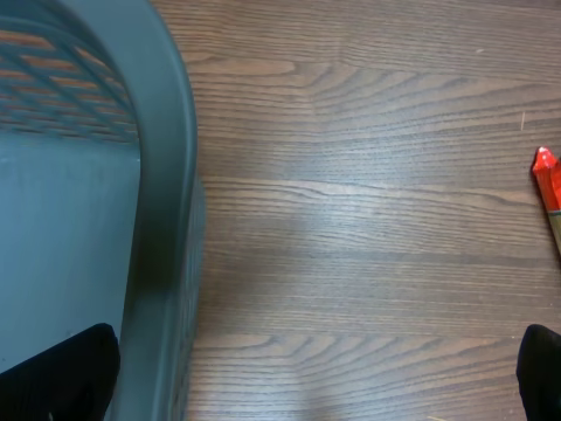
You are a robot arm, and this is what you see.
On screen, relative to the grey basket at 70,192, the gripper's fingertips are lower.
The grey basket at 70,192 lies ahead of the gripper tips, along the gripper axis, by 26cm.
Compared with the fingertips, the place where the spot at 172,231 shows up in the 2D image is higher.
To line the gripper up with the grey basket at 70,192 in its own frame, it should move 23cm left and 7cm down.
